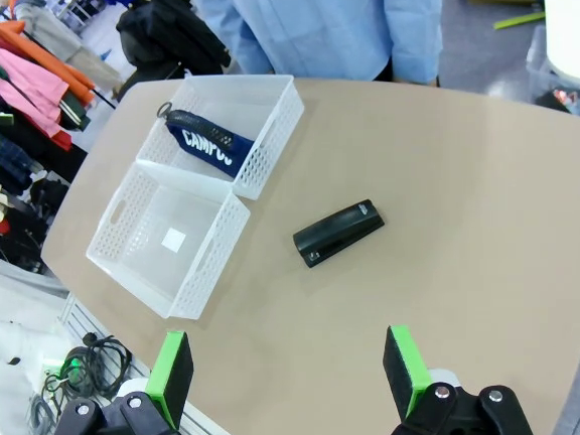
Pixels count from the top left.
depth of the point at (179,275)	60.0 centimeters
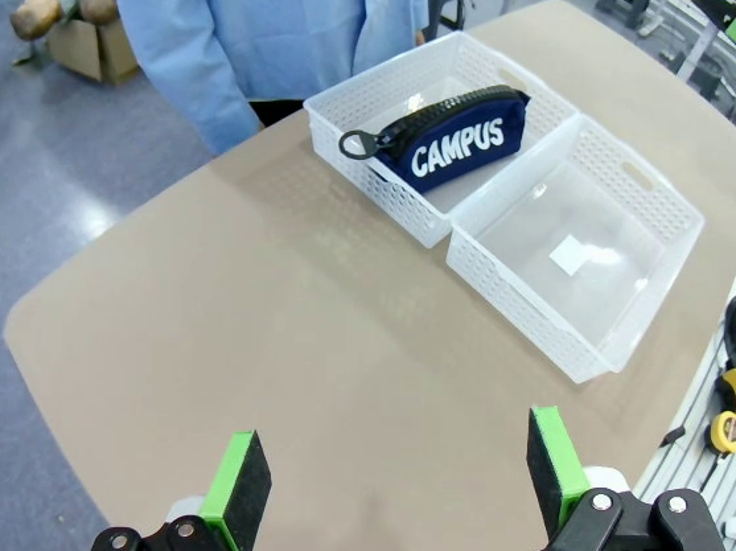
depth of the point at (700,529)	7.2 centimeters
